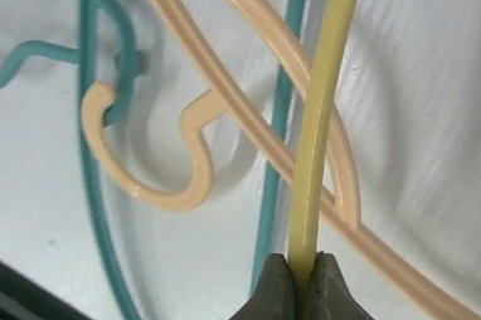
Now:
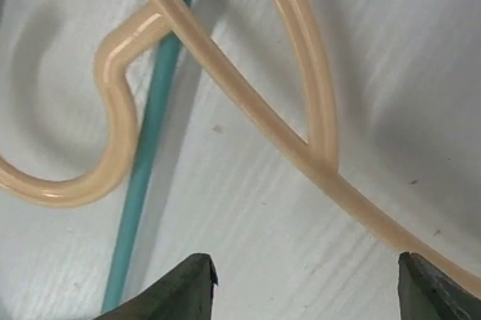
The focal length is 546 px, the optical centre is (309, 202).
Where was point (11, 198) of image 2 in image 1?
[164, 226]
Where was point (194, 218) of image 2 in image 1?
hidden
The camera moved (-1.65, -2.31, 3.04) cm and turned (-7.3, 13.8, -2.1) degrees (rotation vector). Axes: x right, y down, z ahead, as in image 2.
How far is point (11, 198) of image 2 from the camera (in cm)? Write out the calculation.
Same point in image 1: (164, 226)
Lens distortion: small
Without the rotation = (164, 226) rotated by (7.3, -13.8, 2.1) degrees = (10, 146)
Disparity in y = 146 - 198 = -52 px
Pixels from centre = 146 - 202 = -56 px
Depth = (focal length × move down - pixels from centre × move ahead) / disparity = (546 × (-2.31) - (-56) × 3.04) / (-52) = (-1261.26 - (-170.24)) / (-52) = -1091.02 / (-52) = 21.0 cm
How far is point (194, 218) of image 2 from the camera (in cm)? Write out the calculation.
Same point in image 1: hidden, so can't triangulate
Depth by eye ≈ 20.5 cm
